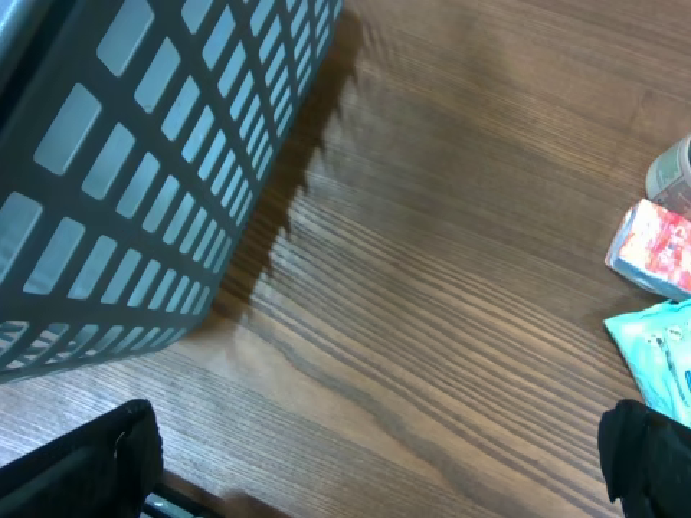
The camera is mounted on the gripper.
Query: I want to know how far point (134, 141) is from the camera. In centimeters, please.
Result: 17.6
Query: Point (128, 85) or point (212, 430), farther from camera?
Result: point (212, 430)
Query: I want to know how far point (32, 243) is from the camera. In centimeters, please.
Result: 14.8
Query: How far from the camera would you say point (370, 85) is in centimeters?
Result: 40.9
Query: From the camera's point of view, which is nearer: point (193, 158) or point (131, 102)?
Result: point (131, 102)
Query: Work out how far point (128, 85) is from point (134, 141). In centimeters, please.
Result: 2.2
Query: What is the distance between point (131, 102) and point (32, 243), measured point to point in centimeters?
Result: 5.6
